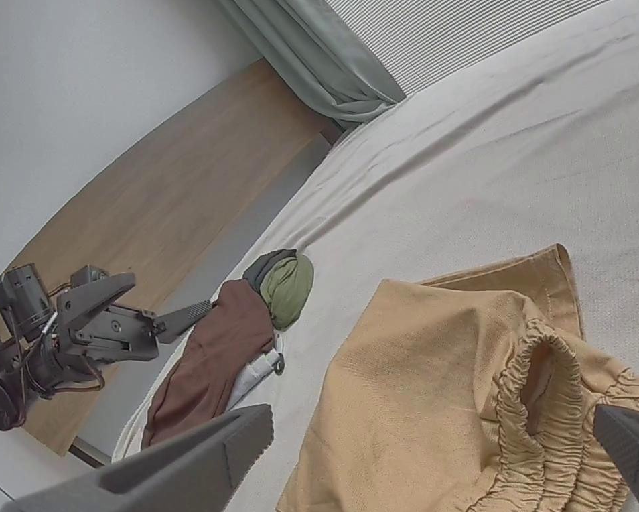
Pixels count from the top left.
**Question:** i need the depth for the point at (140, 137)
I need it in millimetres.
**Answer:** 1081 mm

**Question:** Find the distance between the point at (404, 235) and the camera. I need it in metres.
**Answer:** 0.468 m

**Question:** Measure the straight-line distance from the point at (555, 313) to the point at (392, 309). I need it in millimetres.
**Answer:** 151 mm

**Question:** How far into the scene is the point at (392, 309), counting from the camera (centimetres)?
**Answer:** 32.0 cm

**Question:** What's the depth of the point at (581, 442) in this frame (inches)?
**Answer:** 5.0 in

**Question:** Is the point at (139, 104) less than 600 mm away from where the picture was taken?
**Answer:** No

